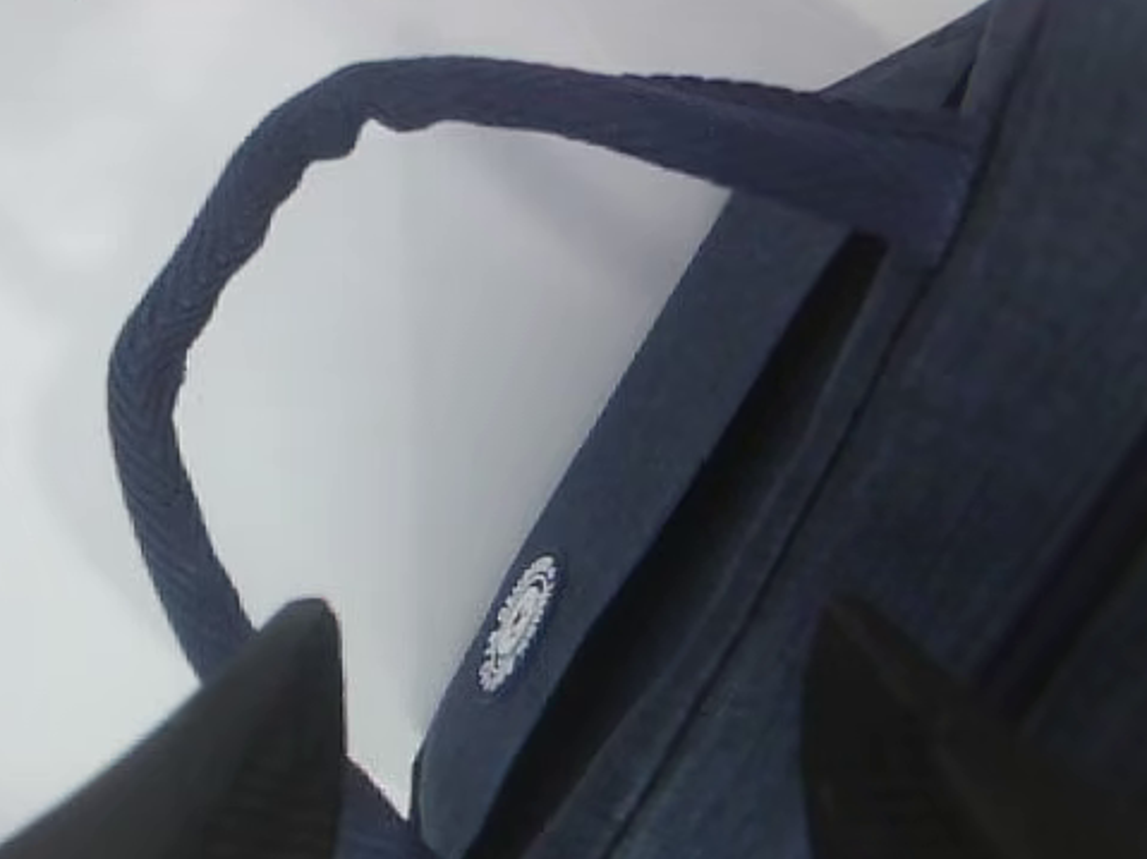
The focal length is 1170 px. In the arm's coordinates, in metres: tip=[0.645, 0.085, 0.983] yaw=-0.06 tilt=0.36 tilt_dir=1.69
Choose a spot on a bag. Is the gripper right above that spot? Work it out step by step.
Bag: at (973, 374)
Going straight down, the gripper lands at: (604, 550)
Offset right in the picture ≈ 0.045 m
Offset up in the picture ≈ 0.035 m
Picture right, in the arm's axes = (cos(yaw), sin(yaw)) = (cos(-0.06), sin(-0.06)) = (0.998, -0.060)
Picture up, in the arm's axes = (-sin(yaw), cos(yaw)) = (0.060, 0.998)
Move = offset right × picture right + offset up × picture up = 0.045 × (0.998, -0.060) + 0.035 × (0.060, 0.998) = (0.047, 0.032) m
New position = tip + move = (0.645, 0.085) + (0.047, 0.032) = (0.692, 0.117) m
Length of the move = √(0.047² + 0.032²) = 0.057 m
Lined up (within 0.02 m)? 0.057 ≥ 0.02, so no
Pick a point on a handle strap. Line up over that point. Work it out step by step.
Handle strap: at (877, 171)
Going straight down, the gripper lands at: (604, 550)
Offset right in the picture ≈ 0.034 m
Offset up in the picture ≈ 0.059 m
Picture right, in the arm's axes = (cos(yaw), sin(yaw)) = (cos(-0.06), sin(-0.06)) = (0.998, -0.060)
Picture up, in the arm's axes = (-sin(yaw), cos(yaw)) = (0.060, 0.998)
Move = offset right × picture right + offset up × picture up = 0.034 × (0.998, -0.060) + 0.059 × (0.060, 0.998) = (0.037, 0.057) m
New position = tip + move = (0.645, 0.085) + (0.037, 0.057) = (0.682, 0.142) m
Length of the move = √(0.037² + 0.057²) = 0.068 m
Lined up before moving (within 0.02 m)? 0.068 ≥ 0.02, so no
